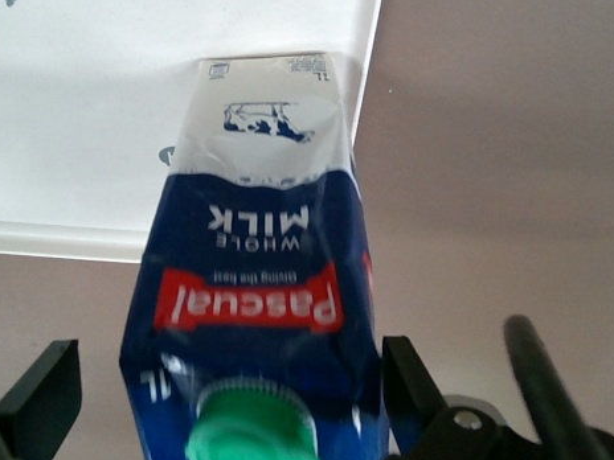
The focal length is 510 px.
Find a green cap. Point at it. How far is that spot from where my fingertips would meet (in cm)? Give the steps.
Where the fingertips would meet: pixel (231, 345), depth ≈ 16.4 cm
Green cap: pixel (249, 431), depth ≈ 11.7 cm
Ahead = object depth − fingertip depth = 11.7 − 16.4 = -4.7 cm
Right of the fingertips ≈ 0.7 cm
Down from the fingertips ≈ 0.3 cm
Distance = √(ahead² + right² + down²) = √((-4.7)² + 0.7² + 0.3²) = 4.8 cm
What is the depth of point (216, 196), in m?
0.177
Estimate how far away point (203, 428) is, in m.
0.120
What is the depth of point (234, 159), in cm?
19.5
